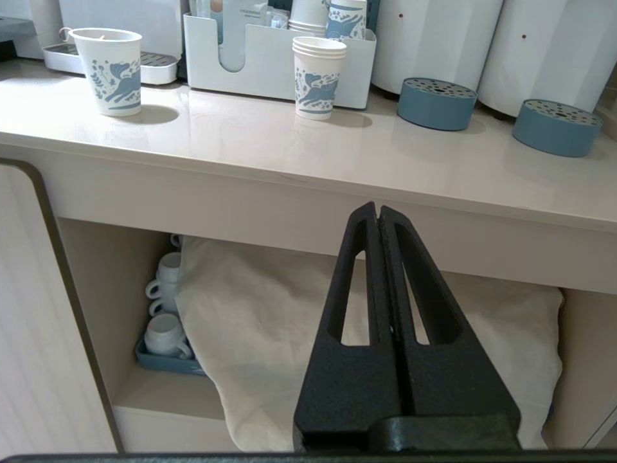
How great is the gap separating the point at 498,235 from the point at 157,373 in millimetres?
657

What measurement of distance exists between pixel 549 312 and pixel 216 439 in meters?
0.652

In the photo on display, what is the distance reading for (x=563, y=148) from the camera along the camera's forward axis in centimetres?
59.6

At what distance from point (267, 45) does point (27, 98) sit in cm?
31.8

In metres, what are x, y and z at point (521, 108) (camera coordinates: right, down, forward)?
(0.334, -0.193, 0.640)

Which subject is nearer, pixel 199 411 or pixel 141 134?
pixel 141 134

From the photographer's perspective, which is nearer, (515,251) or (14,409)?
(515,251)

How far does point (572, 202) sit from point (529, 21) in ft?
1.120

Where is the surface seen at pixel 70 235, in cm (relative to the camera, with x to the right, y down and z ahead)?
(-30.5, 0.5, 57.2)

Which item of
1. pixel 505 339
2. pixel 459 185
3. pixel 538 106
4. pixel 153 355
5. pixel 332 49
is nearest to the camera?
pixel 459 185

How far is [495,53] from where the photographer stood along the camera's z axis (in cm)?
70.3

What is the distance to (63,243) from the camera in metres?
0.560

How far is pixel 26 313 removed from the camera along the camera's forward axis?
2.043 ft

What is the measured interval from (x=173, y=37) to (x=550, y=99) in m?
0.619

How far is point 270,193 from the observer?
18.78 inches

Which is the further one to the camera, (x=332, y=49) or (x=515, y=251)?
(x=332, y=49)

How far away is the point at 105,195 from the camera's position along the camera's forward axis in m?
0.510

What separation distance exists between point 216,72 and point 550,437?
86.7 centimetres

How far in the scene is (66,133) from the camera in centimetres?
48.7

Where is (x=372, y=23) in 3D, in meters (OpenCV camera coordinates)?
(0.112, -0.362, 0.734)

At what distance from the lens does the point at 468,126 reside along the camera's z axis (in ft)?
2.217

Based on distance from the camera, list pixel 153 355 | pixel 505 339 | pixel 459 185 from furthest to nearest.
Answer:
pixel 153 355 > pixel 505 339 > pixel 459 185

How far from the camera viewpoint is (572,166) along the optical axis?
1.865 ft
